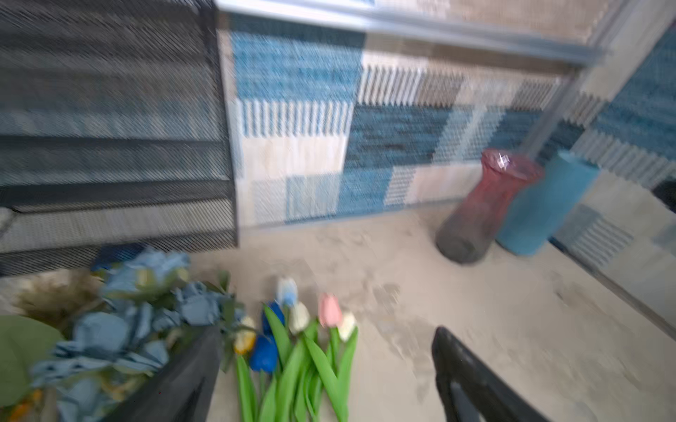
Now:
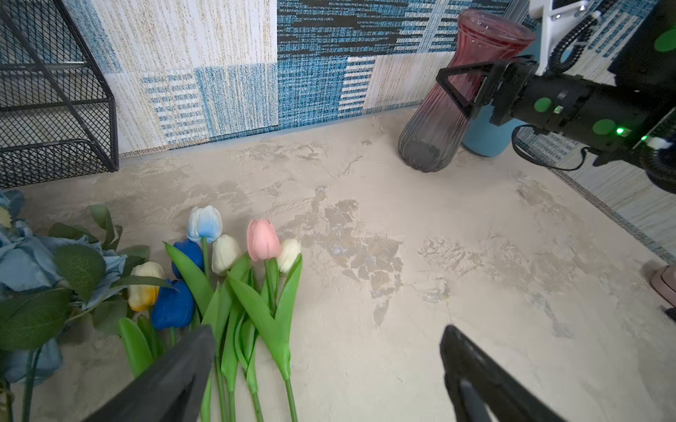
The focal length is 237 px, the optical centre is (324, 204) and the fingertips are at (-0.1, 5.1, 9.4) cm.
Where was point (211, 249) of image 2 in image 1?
[289, 312]
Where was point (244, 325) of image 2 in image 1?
[313, 378]
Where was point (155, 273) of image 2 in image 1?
[252, 325]
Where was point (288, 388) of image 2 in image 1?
out of view
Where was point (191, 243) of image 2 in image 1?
[276, 306]
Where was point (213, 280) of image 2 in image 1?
[289, 338]
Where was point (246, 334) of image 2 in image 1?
[314, 386]
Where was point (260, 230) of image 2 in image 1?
[330, 303]
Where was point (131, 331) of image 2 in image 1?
[243, 371]
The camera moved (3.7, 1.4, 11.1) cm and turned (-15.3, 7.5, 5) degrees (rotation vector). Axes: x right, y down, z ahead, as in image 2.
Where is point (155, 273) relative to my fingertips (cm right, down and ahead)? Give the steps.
Match in image 1: (252, 325)
Lens distortion: small
Without the rotation = (252, 325) rotated by (15.3, -7.5, -5) degrees = (233, 263)
Parallax in x = 233 - 155 = 78 px
Pixels from centre = 233 - 324 = -91 px
Depth = (focal length * move right - pixels from centre * move ahead) / parallax = (237 * 3.7 - (-91) * 11.1) / 78 = (876.9 - (-1010.1)) / 78 = 1887 / 78 = 24.2 cm
Right of the camera ~ -17.2 cm
Down from the camera ~ 6.7 cm
Offset = (right, down, depth) - fingertips = (-17.2, 6.7, 24.2) - (-0.1, 5.1, 9.4) = (-17.1, 1.6, 14.8) cm
If I closed now, would that point be between the fingertips? no
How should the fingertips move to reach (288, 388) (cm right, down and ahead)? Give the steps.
Match in image 1: out of view, so can't triangulate
Estimated depth ~ 21.8 cm
Right of the camera ~ -3.3 cm
Down from the camera ~ 16.0 cm
Offset = (right, down, depth) - fingertips = (-3.3, 16.0, 21.8) - (-0.1, 5.1, 9.4) = (-3.2, 10.9, 12.4) cm
If I closed now, would that point be between the fingertips? no
